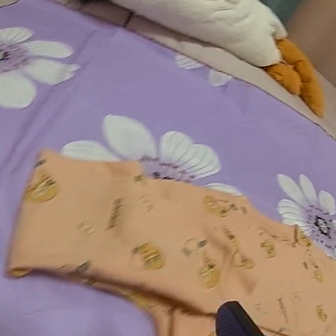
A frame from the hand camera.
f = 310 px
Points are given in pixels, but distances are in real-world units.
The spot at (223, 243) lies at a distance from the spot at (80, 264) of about 17 cm.
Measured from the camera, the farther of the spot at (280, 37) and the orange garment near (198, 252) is the spot at (280, 37).
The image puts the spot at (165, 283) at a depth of 22 cm.
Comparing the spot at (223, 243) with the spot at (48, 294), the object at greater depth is the spot at (223, 243).
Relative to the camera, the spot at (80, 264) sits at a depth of 20 cm.
